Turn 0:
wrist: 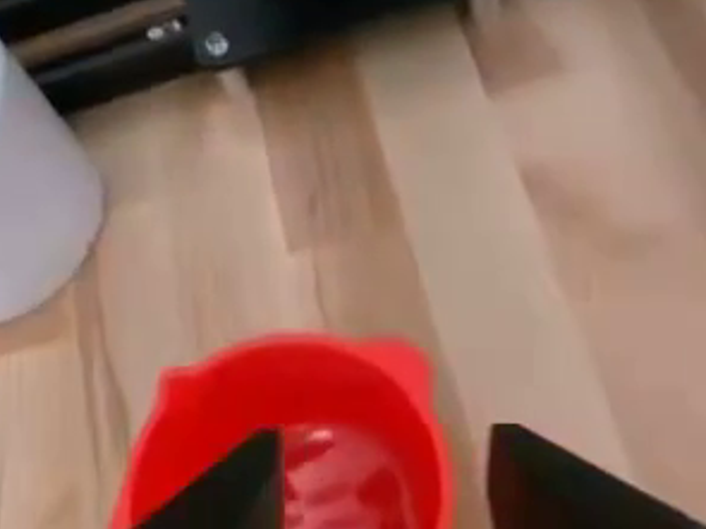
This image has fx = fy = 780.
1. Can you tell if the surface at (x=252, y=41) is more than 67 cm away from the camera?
No.
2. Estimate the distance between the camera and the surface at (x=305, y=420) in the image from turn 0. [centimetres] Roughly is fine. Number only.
22
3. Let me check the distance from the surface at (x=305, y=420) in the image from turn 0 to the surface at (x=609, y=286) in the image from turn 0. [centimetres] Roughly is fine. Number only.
11
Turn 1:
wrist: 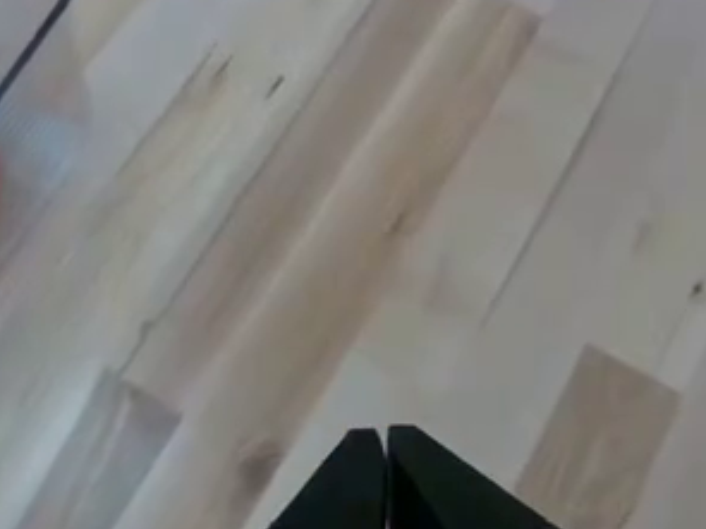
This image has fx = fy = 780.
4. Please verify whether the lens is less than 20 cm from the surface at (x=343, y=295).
No.
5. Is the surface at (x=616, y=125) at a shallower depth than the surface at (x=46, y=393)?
No.
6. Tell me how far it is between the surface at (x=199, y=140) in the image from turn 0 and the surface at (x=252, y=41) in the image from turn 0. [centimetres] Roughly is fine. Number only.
4
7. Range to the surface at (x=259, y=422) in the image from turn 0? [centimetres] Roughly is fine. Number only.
22
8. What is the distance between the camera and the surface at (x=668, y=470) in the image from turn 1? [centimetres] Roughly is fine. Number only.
33
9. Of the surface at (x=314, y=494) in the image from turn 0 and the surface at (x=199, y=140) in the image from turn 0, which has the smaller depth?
surface at (x=314, y=494) in the image from turn 0
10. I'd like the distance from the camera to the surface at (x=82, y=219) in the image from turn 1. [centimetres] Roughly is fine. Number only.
34
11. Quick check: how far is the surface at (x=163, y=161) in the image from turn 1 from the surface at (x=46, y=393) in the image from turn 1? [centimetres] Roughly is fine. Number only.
12
